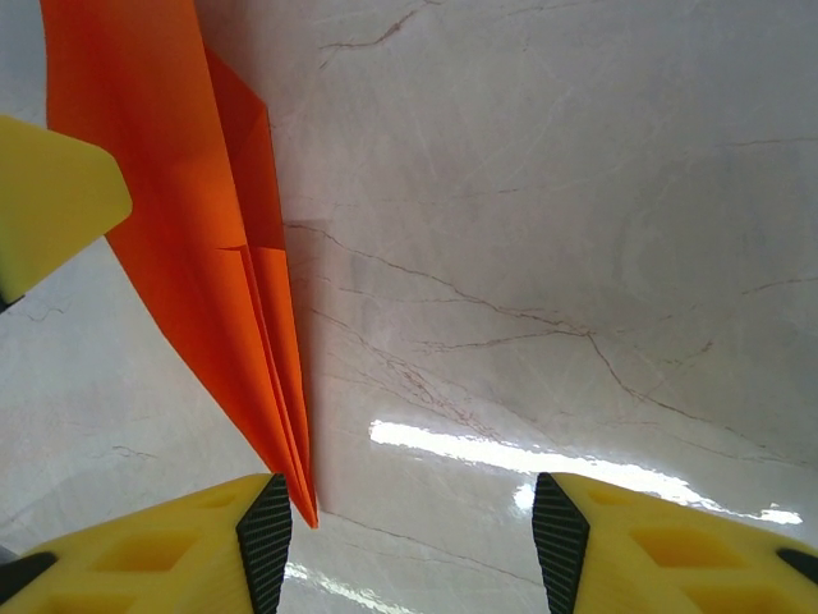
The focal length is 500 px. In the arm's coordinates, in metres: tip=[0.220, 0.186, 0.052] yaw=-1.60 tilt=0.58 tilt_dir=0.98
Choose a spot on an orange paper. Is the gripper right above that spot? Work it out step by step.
Orange paper: pixel (137, 88)
Going straight down, the gripper lands at: (493, 418)
Gap right in the image: about -0.097 m
Gap up in the image: about 0.089 m
Image right, in the arm's axes = (cos(yaw), sin(yaw)) = (cos(-1.60), sin(-1.60)) = (-0.029, -1.000)
Image up, in the arm's axes = (-sin(yaw), cos(yaw)) = (1.000, -0.029)
Move = gap right * image right + gap up * image up = -0.097 * (-0.029, -1.000) + 0.089 * (1.000, -0.029) = (0.092, 0.094) m
New position = tip + move = (0.220, 0.186) + (0.092, 0.094) = (0.312, 0.280) m
Distance to move = sqrt(0.092^2 + 0.094^2) = 0.132 m
Lined up (within 0.02 m)? 0.132 >= 0.02, so no
